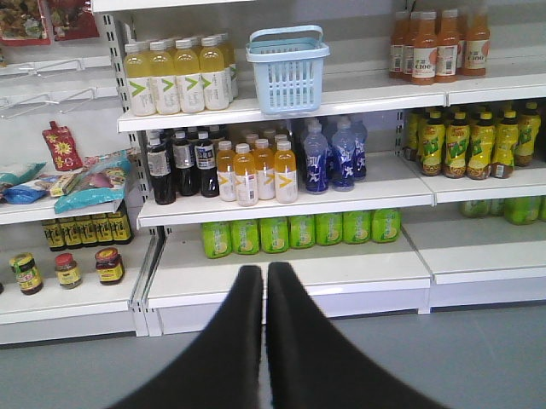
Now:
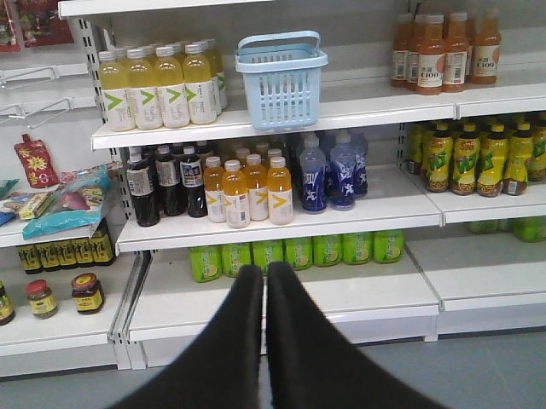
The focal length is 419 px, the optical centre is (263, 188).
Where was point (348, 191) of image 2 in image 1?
[348, 173]
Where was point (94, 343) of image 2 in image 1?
[115, 310]
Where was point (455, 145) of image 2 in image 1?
[447, 132]
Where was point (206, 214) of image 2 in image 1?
[217, 194]
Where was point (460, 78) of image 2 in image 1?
[451, 70]
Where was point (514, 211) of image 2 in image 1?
[500, 192]
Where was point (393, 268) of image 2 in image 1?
[390, 247]
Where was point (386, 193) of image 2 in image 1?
[383, 177]
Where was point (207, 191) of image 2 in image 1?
[219, 172]
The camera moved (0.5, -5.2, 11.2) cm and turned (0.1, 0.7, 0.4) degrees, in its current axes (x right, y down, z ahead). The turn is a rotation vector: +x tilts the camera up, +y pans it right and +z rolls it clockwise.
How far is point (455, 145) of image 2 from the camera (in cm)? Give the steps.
In image 1: (447, 132)
Lens distortion: small
With the camera's turn undone = (447, 132) rotated by (-0.1, -0.7, -0.4) degrees = (440, 132)
Shift in x = 440 − 455 = -15 px
Pixels from centre = 440 − 263 = 177 px
Depth = (focal length × move right − pixels from centre × move ahead) / shift = (419 × 0.5 − 177 × 11.2) / (-15) = (209.5 − 1982.4) / (-15) = -1772.9 / (-15) = 118.2 cm
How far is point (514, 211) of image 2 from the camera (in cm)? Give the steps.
In image 1: (500, 192)
Lens distortion: small
With the camera's turn undone = (500, 192) rotated by (-0.1, -0.7, -0.4) degrees = (493, 191)
Shift in x = 493 − 514 = -21 px
Pixels from centre = 493 − 263 = 230 px
Depth = (focal length × move right − pixels from centre × move ahead) / shift = (419 × 0.5 − 230 × 11.2) / (-21) = (209.5 − 2576) / (-21) = -2366.5 / (-21) = 112.7 cm
